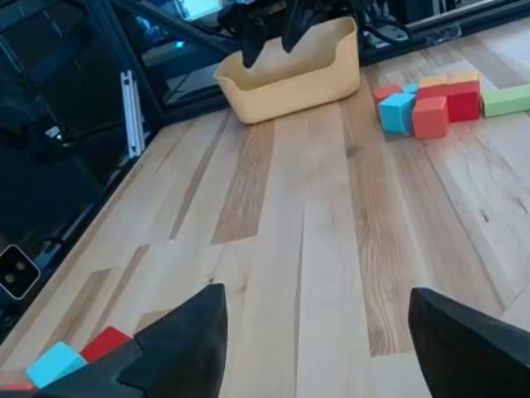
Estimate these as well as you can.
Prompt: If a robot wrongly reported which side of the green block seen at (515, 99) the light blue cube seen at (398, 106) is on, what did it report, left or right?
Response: right

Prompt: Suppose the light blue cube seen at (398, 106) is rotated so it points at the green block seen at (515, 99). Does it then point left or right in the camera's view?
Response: right

